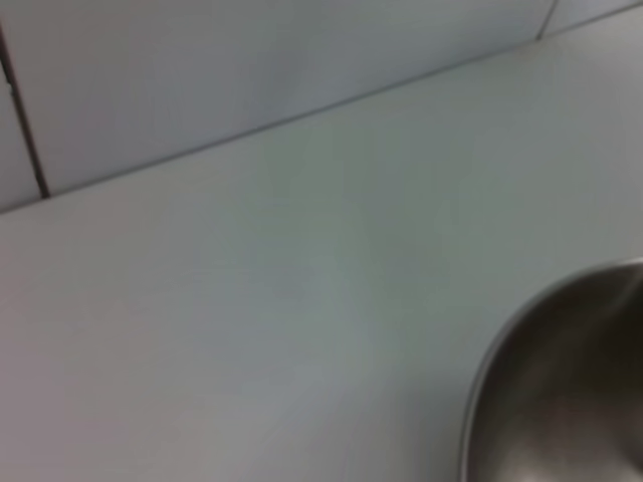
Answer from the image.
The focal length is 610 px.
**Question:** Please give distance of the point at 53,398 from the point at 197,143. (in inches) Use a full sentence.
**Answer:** The direct distance between the point at 53,398 and the point at 197,143 works out to 6.7 inches.

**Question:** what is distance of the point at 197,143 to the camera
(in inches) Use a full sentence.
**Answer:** The distance between the lens and the point at 197,143 is 14.7 inches.

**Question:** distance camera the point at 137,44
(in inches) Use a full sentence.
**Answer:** Seen from the camera, the point at 137,44 lies at a depth of 11.9 inches.

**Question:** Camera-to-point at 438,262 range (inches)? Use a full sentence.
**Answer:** The distance from the camera to the point at 438,262 is 13.6 inches.

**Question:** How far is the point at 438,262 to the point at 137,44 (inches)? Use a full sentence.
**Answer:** Measured in 3D, the distance from the point at 438,262 to the point at 137,44 is 7.7 inches.

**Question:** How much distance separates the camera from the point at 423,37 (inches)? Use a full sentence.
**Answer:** The range from the camera to the point at 423,37 is 16.7 inches.

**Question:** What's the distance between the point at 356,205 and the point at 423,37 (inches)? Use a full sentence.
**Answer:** Measured in 3D, the distance from the point at 356,205 to the point at 423,37 is 5.6 inches.

